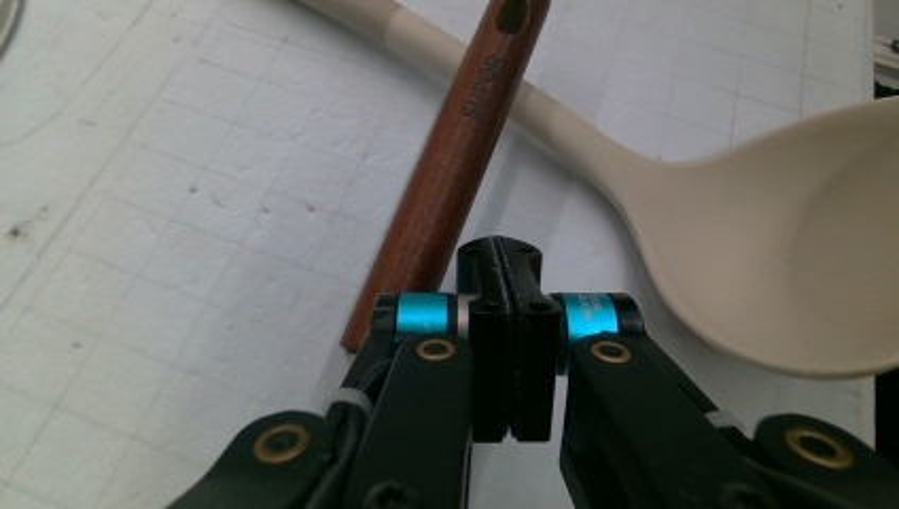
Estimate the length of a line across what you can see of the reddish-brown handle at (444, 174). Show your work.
Physical span ≈ 1.6 cm
Opposite edges: (419, 163), (477, 188)
Span in pixels = sqrt((477 - 419)^2 + (188 - 163)^2) = 63 px
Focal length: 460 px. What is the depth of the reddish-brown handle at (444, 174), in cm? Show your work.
Depth = focal length * physical span / span in pixels = 460 * 1.6 / 63 = 11.7 cm
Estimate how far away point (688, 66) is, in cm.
17.5
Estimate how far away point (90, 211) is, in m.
0.144
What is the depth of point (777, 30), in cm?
18.4
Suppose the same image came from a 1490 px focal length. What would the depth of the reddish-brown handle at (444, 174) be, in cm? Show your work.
Depth = focal length * physical span / span in pixels = 1490 * 1.6 / 63 = 37.8 cm
